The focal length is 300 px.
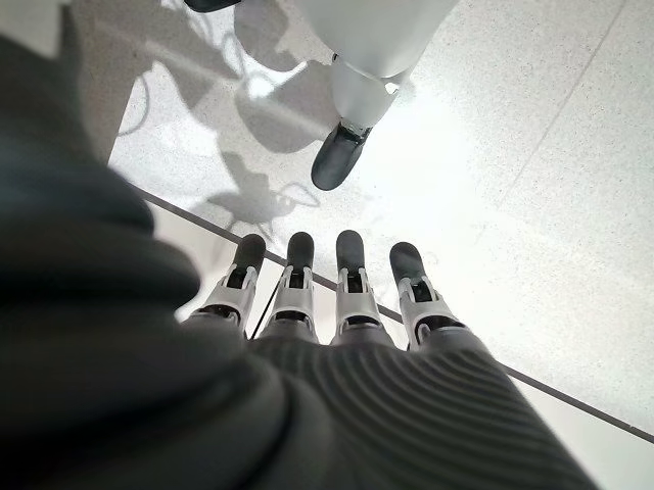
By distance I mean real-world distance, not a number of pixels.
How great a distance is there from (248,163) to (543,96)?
0.522 m

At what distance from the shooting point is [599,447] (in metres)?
0.416

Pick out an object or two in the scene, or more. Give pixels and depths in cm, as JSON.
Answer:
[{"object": "floor", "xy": [530, 153], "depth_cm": 53.7}]

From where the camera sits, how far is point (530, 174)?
545mm

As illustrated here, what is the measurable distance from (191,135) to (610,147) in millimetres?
748

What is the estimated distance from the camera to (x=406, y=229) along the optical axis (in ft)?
1.920

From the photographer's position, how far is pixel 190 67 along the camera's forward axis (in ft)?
1.795

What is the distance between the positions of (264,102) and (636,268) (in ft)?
2.509

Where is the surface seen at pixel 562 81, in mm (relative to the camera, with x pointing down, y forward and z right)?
(-278, 506, 440)

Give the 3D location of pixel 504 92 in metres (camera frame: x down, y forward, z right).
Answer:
(-0.262, 0.518, 0.346)

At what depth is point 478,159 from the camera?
54.7cm

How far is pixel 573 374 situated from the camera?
62.1 cm

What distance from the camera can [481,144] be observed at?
540 millimetres

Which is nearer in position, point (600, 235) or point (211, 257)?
point (211, 257)

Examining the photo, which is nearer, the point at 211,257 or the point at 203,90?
the point at 211,257

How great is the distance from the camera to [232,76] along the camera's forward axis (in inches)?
21.44

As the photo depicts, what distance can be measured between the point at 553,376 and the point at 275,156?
72.1 cm
